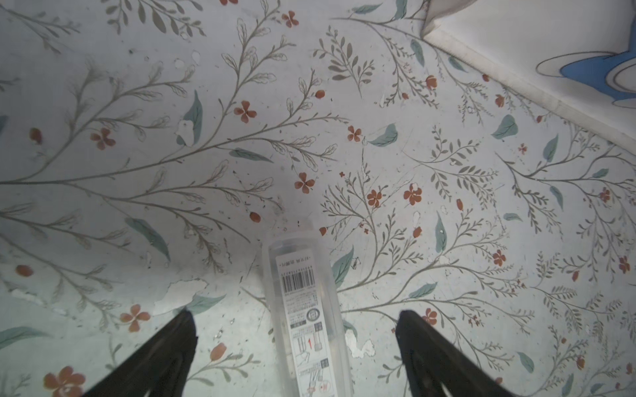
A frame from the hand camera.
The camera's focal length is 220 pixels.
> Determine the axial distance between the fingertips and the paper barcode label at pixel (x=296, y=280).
That'd be 42 mm.
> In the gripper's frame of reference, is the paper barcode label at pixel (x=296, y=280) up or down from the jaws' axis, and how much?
Go 21 mm down.
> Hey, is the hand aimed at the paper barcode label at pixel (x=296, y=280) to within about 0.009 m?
No
